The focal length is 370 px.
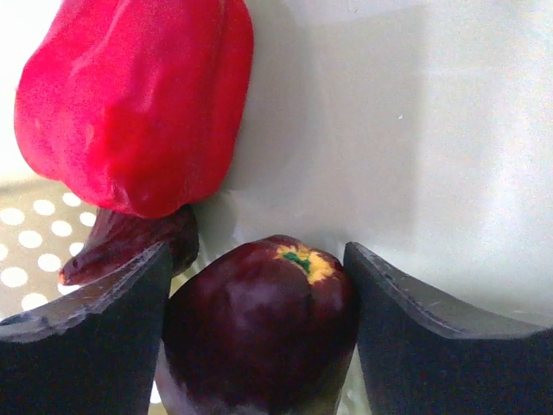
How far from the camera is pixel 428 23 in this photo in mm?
125

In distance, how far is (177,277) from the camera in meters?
0.166

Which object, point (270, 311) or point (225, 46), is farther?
point (225, 46)

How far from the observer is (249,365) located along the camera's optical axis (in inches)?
4.12

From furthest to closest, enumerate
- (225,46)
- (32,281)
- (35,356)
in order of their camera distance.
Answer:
(32,281), (225,46), (35,356)

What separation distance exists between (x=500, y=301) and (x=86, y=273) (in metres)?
0.152

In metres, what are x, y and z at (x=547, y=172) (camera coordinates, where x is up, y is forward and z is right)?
(0.011, 0.120, 0.085)

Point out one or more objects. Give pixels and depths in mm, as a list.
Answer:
- dark purple fruit (254, 337): 104 mm
- red pepper (137, 104): 109 mm

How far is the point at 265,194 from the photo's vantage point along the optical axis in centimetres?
16.5

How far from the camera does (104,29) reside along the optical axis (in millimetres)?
112

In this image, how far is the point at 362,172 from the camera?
14.5 cm

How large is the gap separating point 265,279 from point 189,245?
0.062 metres

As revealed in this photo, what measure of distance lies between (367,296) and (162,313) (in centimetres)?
6.4

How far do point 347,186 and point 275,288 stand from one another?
59 millimetres

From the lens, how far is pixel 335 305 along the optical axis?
0.114 metres

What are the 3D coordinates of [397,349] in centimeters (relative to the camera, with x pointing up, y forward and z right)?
(-3.3, 8.6, 2.8)

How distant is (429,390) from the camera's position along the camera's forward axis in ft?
0.233

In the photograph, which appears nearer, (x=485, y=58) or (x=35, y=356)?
(x=35, y=356)
